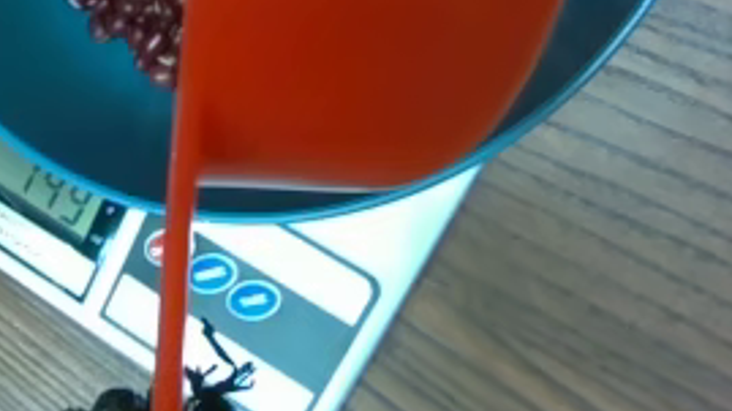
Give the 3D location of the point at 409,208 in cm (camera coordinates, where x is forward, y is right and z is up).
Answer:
(24.0, 1.0, 0.0)

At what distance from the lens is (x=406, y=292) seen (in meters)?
0.25

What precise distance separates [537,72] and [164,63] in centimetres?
9.1

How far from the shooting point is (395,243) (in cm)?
24.2

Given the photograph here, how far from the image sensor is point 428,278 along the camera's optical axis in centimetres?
26.4

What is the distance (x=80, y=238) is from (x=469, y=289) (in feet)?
0.38

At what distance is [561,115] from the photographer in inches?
10.01

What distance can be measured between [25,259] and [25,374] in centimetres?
4.5

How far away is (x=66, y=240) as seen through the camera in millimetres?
259

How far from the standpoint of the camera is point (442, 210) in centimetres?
24.0

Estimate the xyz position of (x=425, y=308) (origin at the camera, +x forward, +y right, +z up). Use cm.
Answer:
(26.5, 1.6, -2.9)

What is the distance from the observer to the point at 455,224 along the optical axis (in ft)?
0.86

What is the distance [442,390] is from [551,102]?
0.442 ft

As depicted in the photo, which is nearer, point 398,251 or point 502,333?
point 398,251

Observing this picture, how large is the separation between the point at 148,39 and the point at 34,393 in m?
0.14

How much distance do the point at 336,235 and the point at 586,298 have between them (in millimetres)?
71

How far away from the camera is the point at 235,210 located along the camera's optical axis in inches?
6.39

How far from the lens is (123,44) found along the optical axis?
0.688 ft

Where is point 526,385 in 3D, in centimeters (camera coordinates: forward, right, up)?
(26.4, 4.2, -4.9)
